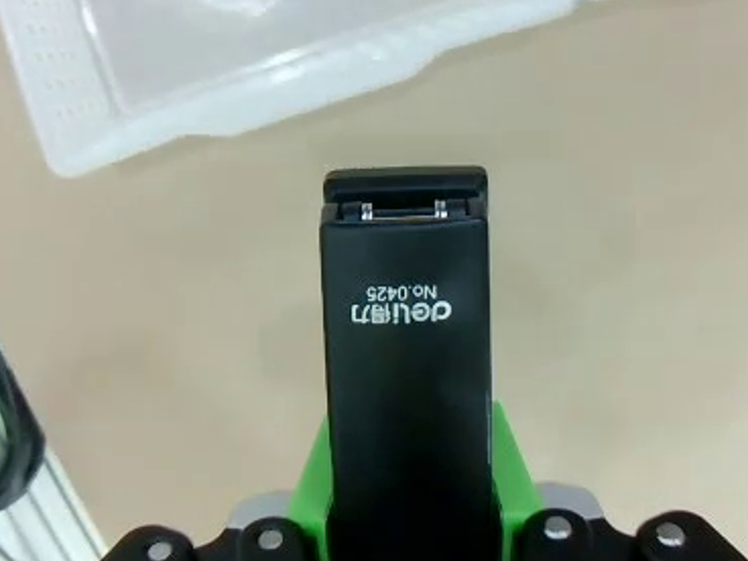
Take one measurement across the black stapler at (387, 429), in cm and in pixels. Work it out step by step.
Actual size ≈ 2.5 cm
Edges: (329, 431), (492, 427)
Size in pixels = √((492 − 329)² + (431 − 427)²) = 163 px
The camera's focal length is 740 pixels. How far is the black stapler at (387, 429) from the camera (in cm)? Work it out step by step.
Distance from the camera = focal length × actual size / size in pixels = 740 × 2.5 / 163 = 11.3 cm
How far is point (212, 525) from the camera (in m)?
0.392
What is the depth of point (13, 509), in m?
0.505
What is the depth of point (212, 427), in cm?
37.7
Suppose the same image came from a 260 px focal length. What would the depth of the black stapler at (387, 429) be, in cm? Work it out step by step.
Distance from the camera = focal length × actual size / size in pixels = 260 × 2.5 / 163 = 4.0 cm
